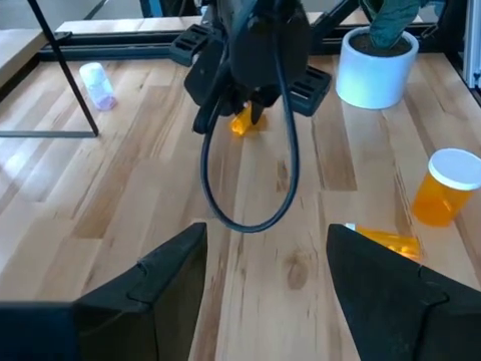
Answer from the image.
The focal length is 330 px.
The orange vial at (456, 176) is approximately 4.4 cm in width.
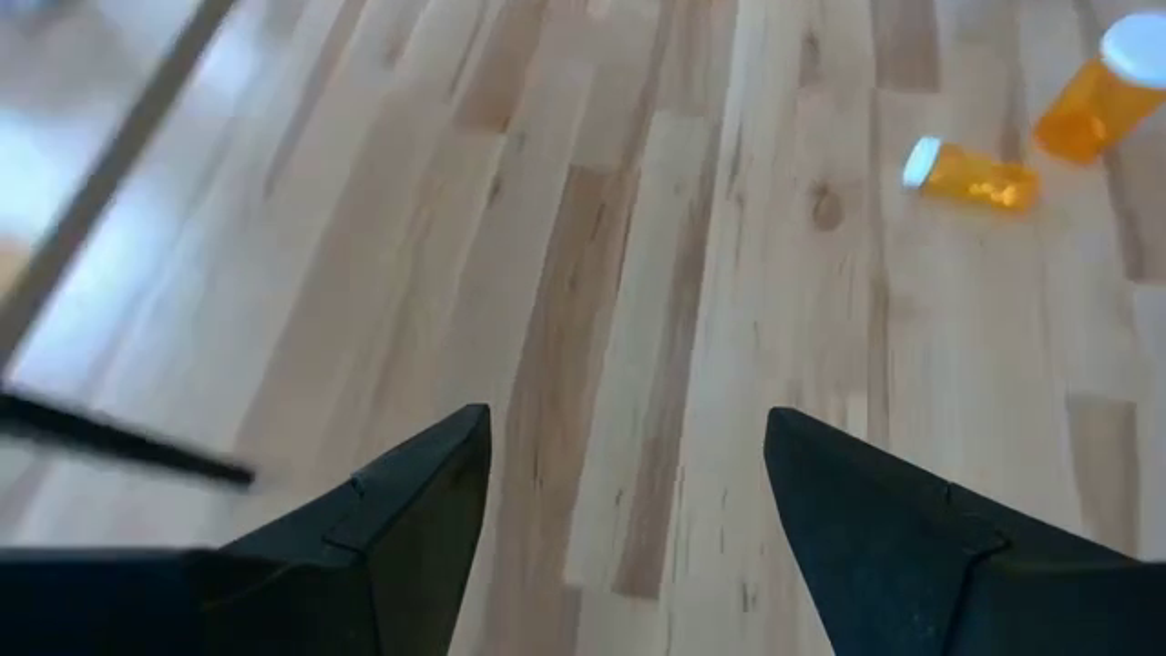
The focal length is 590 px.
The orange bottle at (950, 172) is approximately 2.5 cm in width.
